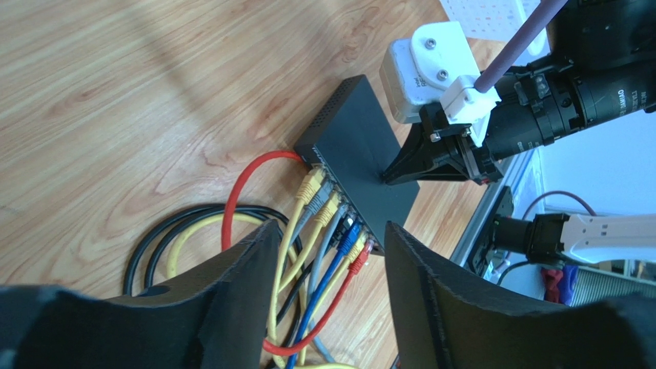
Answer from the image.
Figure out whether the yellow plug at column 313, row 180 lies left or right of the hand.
Left
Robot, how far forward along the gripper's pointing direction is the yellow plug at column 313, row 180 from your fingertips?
About 99 millimeters
